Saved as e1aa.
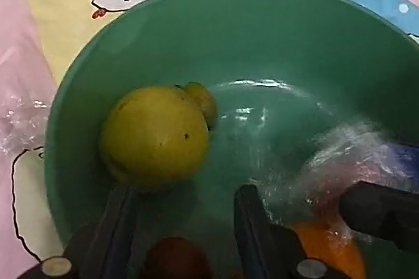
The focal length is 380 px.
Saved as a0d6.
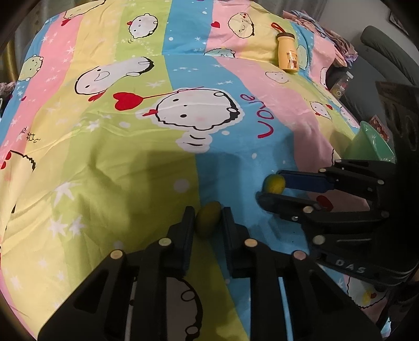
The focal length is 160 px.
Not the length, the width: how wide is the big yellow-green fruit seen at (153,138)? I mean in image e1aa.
Roughly 55 millimetres
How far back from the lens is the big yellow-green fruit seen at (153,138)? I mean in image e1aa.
Roughly 177 millimetres
